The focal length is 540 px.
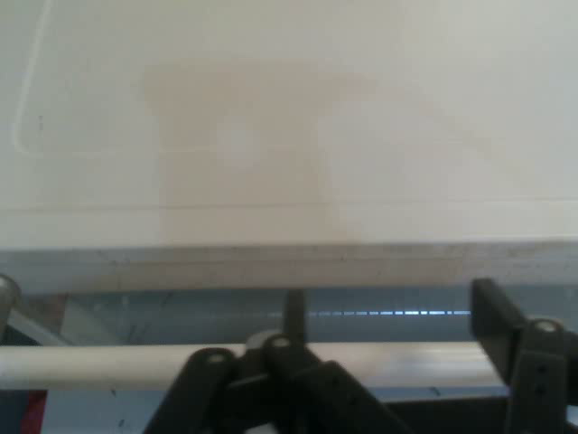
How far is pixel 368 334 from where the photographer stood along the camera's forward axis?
0.530m

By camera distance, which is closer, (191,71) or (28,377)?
(28,377)

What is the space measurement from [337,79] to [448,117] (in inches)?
2.42

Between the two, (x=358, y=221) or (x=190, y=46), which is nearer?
(x=358, y=221)

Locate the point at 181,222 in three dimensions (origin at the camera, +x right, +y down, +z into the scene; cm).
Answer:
(-5.1, 0.3, 26.0)

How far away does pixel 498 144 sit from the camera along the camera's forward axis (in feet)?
0.888

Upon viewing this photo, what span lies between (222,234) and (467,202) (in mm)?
116

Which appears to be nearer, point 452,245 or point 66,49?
point 452,245

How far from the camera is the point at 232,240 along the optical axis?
10.04 inches

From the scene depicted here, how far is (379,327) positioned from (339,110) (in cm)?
30.4

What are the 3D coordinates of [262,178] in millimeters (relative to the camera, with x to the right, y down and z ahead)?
(-13, -19, 269)

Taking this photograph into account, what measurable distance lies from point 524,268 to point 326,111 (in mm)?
125

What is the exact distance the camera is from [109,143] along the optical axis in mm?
282

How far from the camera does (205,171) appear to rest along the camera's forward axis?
0.893ft

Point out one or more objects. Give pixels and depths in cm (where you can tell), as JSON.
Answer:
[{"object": "oven", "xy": [270, 136], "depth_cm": 27.9}, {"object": "handle", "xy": [90, 367]}]

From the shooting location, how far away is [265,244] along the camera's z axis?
0.255m

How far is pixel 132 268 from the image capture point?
270 mm

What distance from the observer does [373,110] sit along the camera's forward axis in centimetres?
28.3
